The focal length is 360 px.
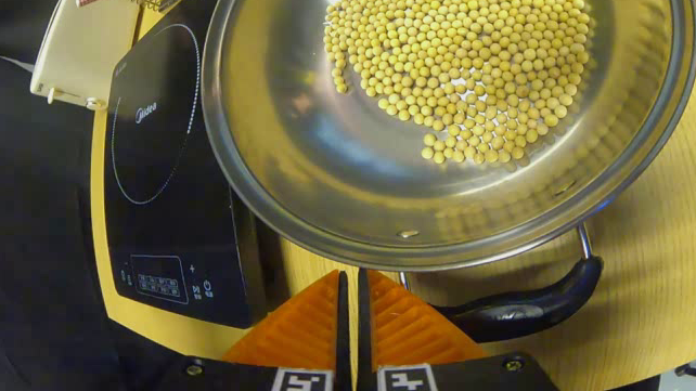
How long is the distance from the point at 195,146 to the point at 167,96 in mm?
78

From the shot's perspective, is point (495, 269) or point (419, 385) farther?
point (495, 269)

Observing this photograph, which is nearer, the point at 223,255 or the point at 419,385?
the point at 419,385

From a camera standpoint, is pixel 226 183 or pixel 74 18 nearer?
pixel 226 183

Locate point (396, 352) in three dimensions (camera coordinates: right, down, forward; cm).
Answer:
(1.3, 5.2, 9.1)

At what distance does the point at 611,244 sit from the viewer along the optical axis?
0.474ft

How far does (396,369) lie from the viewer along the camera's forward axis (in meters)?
0.08

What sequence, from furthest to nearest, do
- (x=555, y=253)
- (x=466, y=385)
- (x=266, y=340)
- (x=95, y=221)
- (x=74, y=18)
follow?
(x=95, y=221) > (x=74, y=18) > (x=555, y=253) > (x=266, y=340) > (x=466, y=385)

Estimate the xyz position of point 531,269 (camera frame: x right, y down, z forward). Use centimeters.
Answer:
(9.7, 4.9, 16.6)

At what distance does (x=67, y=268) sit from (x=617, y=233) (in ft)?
3.66

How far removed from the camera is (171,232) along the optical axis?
0.26 metres

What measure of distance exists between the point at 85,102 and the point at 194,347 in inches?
17.20

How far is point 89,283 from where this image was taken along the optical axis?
0.79 meters

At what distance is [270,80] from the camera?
0.669 ft

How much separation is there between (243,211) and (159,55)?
8.39 inches

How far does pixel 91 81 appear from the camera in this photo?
393 millimetres

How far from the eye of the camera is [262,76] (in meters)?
0.20

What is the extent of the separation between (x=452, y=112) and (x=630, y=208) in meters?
0.12

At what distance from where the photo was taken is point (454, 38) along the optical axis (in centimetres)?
16.1

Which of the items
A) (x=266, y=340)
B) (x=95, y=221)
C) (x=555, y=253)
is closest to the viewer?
(x=266, y=340)

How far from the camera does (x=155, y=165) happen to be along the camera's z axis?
0.898 ft

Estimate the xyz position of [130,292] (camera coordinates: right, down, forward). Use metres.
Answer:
(-0.228, 0.131, 0.309)

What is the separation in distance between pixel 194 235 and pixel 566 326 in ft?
0.83
